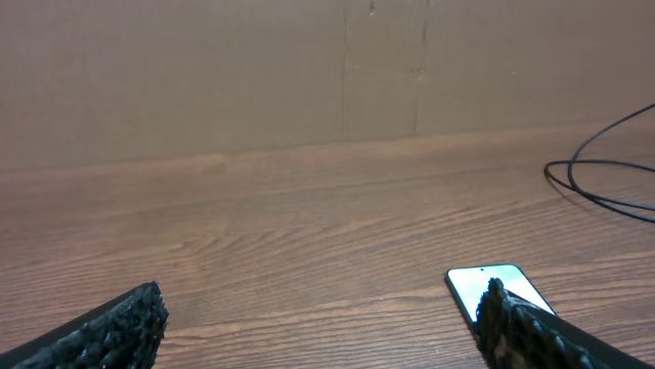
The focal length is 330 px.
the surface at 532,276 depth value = 331 millimeters
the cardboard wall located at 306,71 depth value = 572 millimeters
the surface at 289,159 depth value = 579 millimeters
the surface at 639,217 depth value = 411 millimeters
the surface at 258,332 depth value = 280 millimeters
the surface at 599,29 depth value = 633 millimeters
